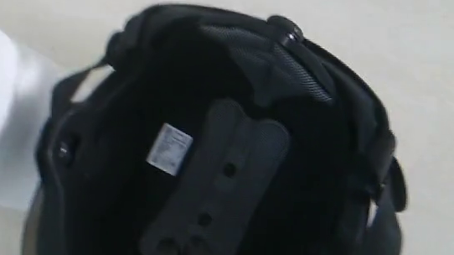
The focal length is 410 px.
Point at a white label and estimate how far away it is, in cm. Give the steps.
Pixel: (172, 145)
Edge pixels: (160, 169), (179, 130)
Apparent size = √((179 − 160)² + (169 − 130)²) = 43 px
Physical size ≈ 4.0 cm
Distance from the camera = focal length × physical size ÷ apparent size = 410 × 4.0 ÷ 43 = 38.1 cm
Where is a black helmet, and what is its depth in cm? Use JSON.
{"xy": [229, 137], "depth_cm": 37.6}
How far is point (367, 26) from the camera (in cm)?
44.3
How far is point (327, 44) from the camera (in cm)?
44.1
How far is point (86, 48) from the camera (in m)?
0.45
